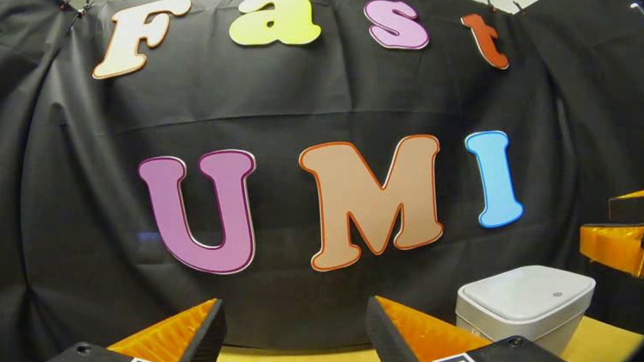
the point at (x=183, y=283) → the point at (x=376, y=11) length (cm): 97.5
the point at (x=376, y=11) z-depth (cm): 66.7
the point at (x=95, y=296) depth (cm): 42.2
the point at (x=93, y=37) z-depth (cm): 53.0
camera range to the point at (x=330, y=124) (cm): 58.1
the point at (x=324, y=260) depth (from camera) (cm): 55.9
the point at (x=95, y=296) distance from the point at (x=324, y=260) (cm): 55.1
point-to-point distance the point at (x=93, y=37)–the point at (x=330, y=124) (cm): 82.6
